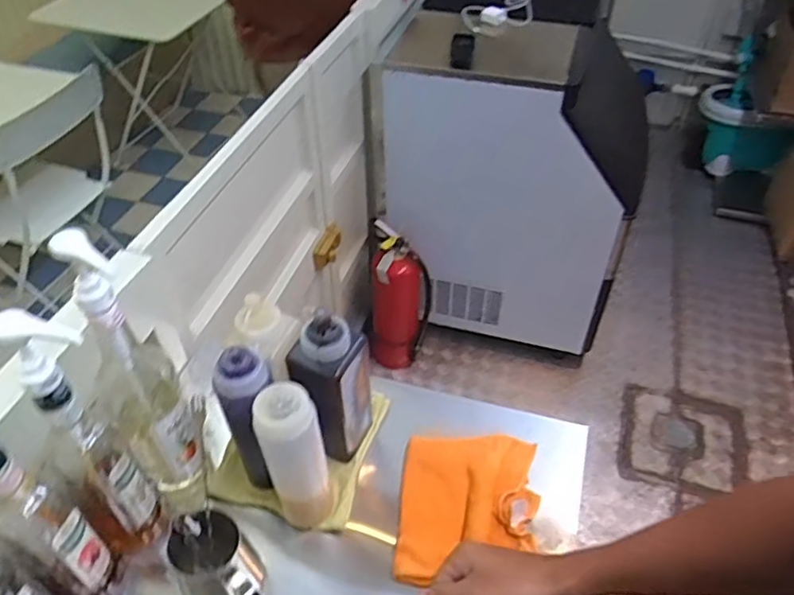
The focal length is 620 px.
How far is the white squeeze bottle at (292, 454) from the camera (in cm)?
70.9
